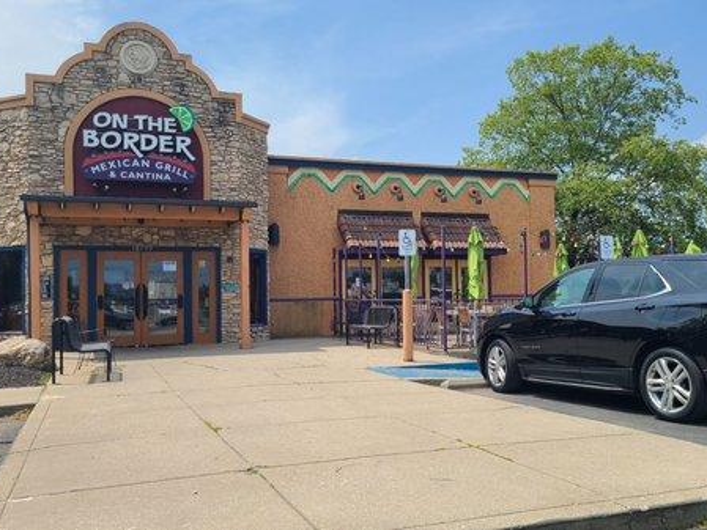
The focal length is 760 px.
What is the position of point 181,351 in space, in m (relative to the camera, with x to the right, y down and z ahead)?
(-3.58, 1.81, 16.04)

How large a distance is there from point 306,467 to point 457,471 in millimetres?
1103

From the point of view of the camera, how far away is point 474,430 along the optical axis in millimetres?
6997

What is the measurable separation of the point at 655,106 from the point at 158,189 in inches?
1298

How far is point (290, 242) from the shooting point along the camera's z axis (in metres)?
20.2

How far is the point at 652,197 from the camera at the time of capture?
36.0 meters

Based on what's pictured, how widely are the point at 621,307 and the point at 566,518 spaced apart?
4479mm

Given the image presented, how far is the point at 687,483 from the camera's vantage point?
504 cm

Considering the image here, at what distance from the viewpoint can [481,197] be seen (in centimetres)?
2232

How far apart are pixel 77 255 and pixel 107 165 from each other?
2122mm

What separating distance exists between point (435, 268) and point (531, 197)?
3.98 metres

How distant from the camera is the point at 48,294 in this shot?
16.8m

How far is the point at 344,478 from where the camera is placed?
208 inches

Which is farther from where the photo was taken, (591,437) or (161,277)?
(161,277)

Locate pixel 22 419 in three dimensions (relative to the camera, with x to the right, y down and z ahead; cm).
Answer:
(-375, 175, 876)

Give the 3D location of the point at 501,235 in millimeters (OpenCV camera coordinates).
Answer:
(4382, -885, 22472)

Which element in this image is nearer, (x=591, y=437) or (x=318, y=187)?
(x=591, y=437)

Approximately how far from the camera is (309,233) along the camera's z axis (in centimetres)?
2041

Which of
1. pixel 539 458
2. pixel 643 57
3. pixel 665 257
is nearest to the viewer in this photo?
pixel 539 458

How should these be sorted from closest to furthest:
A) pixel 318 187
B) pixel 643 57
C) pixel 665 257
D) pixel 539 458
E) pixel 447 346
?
pixel 539 458, pixel 665 257, pixel 447 346, pixel 318 187, pixel 643 57

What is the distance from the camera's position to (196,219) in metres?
16.8

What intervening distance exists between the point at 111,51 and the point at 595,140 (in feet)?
101

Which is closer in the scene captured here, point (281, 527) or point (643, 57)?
point (281, 527)
